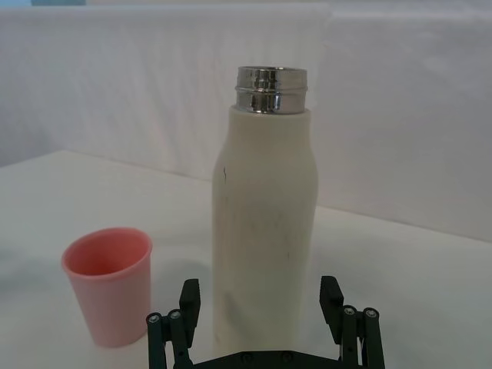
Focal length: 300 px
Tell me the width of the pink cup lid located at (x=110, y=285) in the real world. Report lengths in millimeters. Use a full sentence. The pink cup lid located at (x=110, y=285) is approximately 58 millimeters in width.
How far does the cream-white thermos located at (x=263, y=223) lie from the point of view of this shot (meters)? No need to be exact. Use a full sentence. The distance between the lens and the cream-white thermos located at (x=263, y=223) is 0.17 meters.
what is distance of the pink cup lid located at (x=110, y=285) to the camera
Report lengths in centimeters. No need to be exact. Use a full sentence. The distance between the lens and the pink cup lid located at (x=110, y=285) is 22 centimeters.
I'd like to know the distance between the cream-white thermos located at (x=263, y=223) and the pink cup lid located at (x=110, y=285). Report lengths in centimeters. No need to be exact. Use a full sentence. The vector from the cream-white thermos located at (x=263, y=223) to the pink cup lid located at (x=110, y=285) has a length of 13 centimeters.
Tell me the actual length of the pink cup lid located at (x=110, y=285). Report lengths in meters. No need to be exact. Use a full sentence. The real-world length of the pink cup lid located at (x=110, y=285) comes to approximately 0.10 meters.
